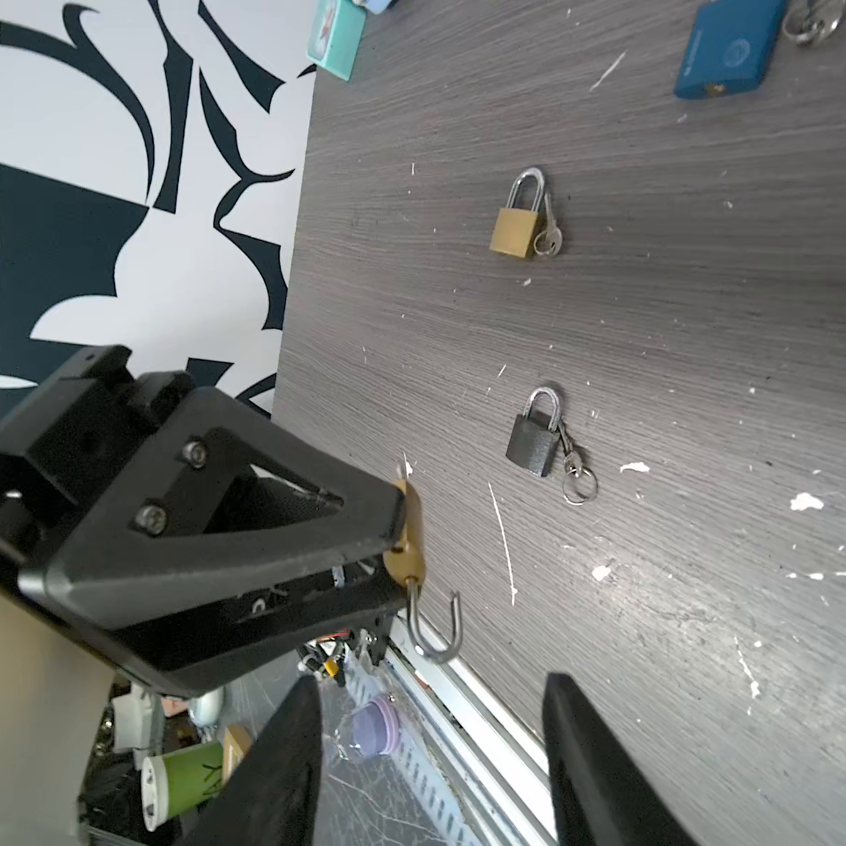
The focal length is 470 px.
How much should the end effector move right or left, up or down, and forward or back to get to the brass padlock at (x=519, y=221)? Roughly is fine. 6 centimetres to the right / 6 centimetres up / 27 centimetres forward
Please estimate how far the blue padlock at (x=735, y=27) lies ahead of the gripper tips along its pointing axis. Roughly is fine. ~20 centimetres
can u tell if the blue padlock at (x=735, y=27) is left or right of gripper right
Vertical misalignment, gripper frame, to the blue padlock at (x=735, y=27): how much and which way? Roughly is fine. 14 centimetres up
